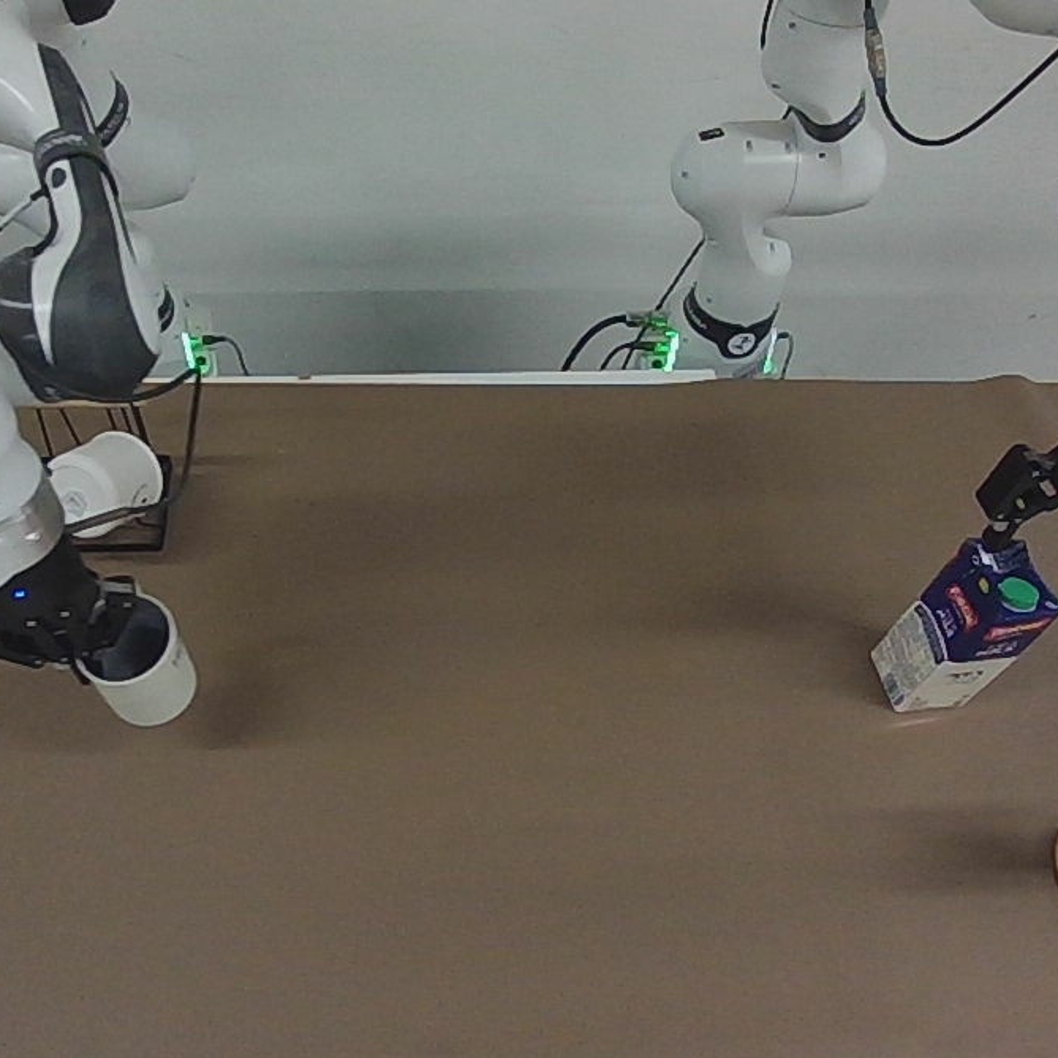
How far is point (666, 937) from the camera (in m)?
0.85
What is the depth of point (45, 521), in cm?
64.7
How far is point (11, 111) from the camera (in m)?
0.66
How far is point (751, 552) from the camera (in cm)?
109.7
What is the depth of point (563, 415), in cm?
122.1
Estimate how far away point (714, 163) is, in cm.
110.8
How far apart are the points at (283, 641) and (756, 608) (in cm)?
50.9
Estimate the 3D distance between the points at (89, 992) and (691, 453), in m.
0.86
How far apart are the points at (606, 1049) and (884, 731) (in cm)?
42.1
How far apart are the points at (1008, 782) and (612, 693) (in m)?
0.39
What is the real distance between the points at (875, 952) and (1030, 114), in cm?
150.8
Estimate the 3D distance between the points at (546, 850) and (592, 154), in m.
1.26
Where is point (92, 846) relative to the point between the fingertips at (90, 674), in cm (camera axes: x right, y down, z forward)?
-2.3, 16.5, 6.9
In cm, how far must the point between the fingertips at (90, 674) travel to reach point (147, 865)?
19.2
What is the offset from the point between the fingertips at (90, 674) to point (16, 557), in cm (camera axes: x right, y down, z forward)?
1.5, -9.6, -18.0
